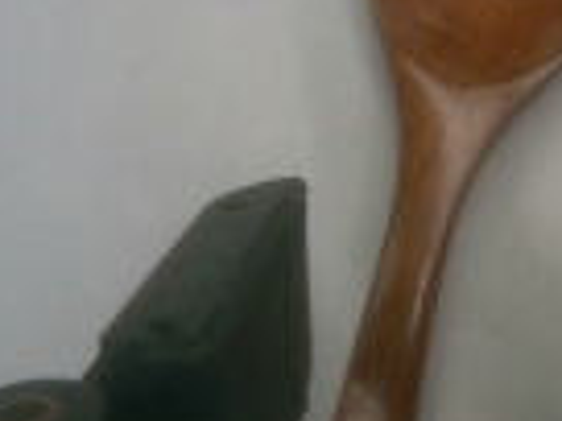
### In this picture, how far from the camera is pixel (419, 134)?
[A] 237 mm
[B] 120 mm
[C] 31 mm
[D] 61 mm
B

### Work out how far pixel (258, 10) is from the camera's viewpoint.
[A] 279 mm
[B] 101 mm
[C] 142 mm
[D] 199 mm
C

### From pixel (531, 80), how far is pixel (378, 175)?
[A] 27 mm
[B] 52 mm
A

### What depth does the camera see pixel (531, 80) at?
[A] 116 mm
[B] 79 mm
A

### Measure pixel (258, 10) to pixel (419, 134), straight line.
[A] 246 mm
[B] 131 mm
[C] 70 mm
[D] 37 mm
D

